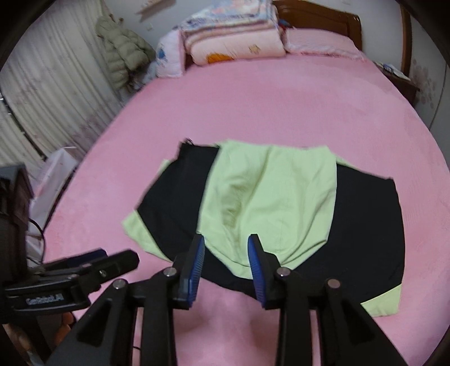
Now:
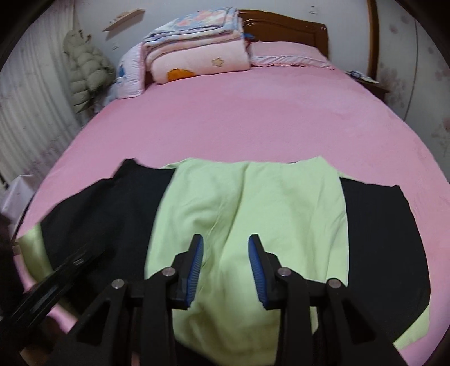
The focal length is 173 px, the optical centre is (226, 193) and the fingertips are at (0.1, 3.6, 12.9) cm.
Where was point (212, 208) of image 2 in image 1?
[243, 177]
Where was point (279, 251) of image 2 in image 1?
[283, 209]
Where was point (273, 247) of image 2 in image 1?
[279, 205]
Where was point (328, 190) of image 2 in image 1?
[324, 172]
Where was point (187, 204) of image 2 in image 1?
[227, 175]
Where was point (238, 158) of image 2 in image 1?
[266, 141]
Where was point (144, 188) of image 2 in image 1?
[197, 163]
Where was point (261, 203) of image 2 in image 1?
[277, 175]
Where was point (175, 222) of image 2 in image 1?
[218, 188]
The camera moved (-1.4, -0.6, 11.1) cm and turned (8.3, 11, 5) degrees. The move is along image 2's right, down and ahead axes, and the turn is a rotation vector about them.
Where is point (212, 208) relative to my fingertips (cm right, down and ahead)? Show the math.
Match in image 1: (243, 177)
Lens distortion: small
Corrected for the turn = (243, 177) rotated by (-8.3, -11, -5) degrees = (209, 202)
Parallax in y = 202 - 208 = -6 px, too small to triangulate
Estimated depth: about 21.0 cm
Right of the camera = (x - centre x) * depth / focal length = (212 - 226) * 21.0 / 173 = -1.7 cm
Down from the camera = (y - centre y) * depth / focal length = (208 - 193) * 21.0 / 173 = 1.8 cm
From the fingertips = (right, down, depth) - fingertips = (-1.7, 1.8, 21.0) - (0.1, 3.6, 12.9) = (-1.8, -1.8, 8.1) cm
Between the fingers? no
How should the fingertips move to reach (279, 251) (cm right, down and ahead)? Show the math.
Match in image 1: (283, 209)
Lens distortion: small
Corrected for the turn = (283, 209) rotated by (-8.3, -11, -5) degrees = (251, 230)
Parallax in x = 251 - 279 = -28 px
Pixels from centre = 251 - 226 = 25 px
Depth = (focal length * move right - pixels from centre * move ahead) / parallax = (173 * (-1.4) - 25 * 11.1) / (-28) = (-242.2 - 277.5) / (-28) = -519.7 / (-28) = 18.6 cm
Right of the camera: about 6.2 cm
Down from the camera: about 6.8 cm
From the fingertips = (right, down, depth) - fingertips = (6.2, 6.8, 18.6) - (0.1, 3.6, 12.9) = (6.1, 3.2, 5.7) cm
Between the fingers? no
